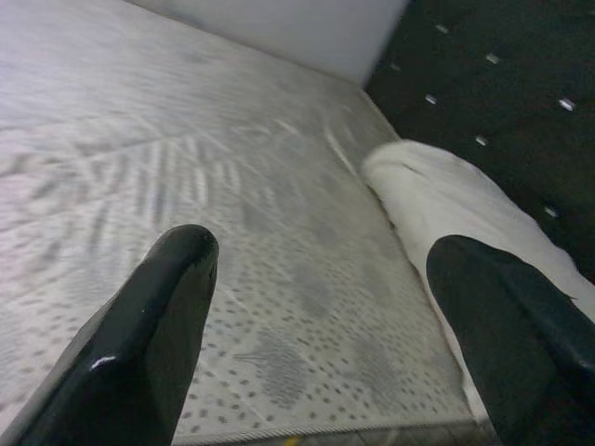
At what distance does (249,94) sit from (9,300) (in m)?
0.834

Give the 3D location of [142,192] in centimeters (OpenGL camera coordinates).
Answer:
(-25.5, 4.8, -60.8)

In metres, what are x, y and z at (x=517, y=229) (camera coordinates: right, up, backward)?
(0.406, -0.014, -0.708)

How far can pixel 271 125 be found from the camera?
98.9 centimetres

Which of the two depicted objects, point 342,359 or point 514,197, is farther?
point 514,197

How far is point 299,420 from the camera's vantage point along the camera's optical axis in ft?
1.435

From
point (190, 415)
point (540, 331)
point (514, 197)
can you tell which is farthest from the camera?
point (514, 197)

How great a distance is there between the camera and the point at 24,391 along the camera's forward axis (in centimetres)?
35.3

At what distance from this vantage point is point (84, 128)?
670 mm

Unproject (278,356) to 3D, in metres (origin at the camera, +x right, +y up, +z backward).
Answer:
(-0.029, -0.173, -0.487)

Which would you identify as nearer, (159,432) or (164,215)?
(159,432)

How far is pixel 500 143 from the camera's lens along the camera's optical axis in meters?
0.998

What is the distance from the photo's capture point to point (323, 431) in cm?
44.1

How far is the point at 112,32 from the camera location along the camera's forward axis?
3.328 feet

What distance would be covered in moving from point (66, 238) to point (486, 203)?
0.725 m

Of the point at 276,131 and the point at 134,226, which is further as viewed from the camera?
the point at 276,131

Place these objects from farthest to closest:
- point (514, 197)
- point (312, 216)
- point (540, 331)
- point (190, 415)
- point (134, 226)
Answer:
point (514, 197) → point (312, 216) → point (134, 226) → point (190, 415) → point (540, 331)

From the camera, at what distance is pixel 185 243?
88mm

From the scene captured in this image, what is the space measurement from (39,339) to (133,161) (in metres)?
0.350

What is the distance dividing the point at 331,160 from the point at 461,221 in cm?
39.6

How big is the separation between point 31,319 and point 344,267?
46.1cm

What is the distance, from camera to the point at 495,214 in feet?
2.391

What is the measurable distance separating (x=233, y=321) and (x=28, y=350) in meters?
0.221
